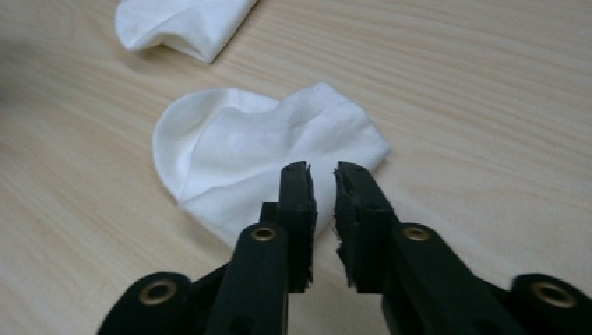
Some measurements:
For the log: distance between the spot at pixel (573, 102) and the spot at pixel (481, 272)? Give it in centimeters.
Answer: 11.2
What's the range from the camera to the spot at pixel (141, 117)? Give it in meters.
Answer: 0.182
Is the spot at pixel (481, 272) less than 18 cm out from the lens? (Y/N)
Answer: Y.
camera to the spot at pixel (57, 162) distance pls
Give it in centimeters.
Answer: 17.2
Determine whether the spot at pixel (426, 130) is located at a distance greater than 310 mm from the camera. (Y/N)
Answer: N.
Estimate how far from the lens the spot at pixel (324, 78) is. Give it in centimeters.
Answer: 18.3
